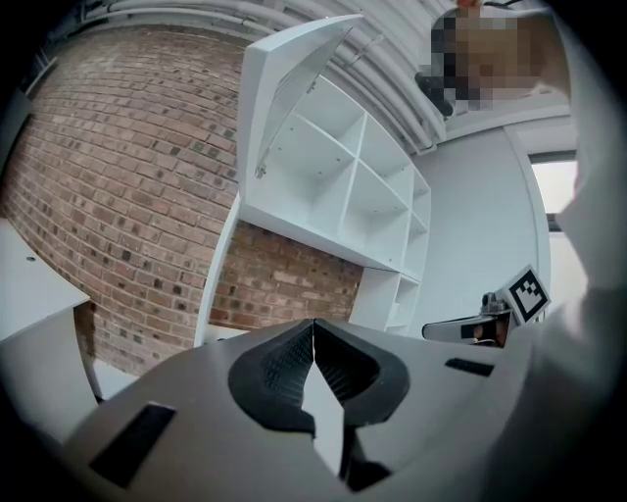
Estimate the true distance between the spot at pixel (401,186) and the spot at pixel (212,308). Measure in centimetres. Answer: 113.0cm
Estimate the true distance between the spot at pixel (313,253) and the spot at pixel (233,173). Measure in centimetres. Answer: 52.9cm
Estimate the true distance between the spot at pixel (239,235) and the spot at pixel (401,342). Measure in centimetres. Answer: 62.9cm
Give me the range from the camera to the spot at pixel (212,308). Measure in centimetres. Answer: 52.8cm
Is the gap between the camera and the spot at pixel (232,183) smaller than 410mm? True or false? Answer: false
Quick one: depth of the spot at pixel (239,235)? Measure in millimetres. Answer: 577mm
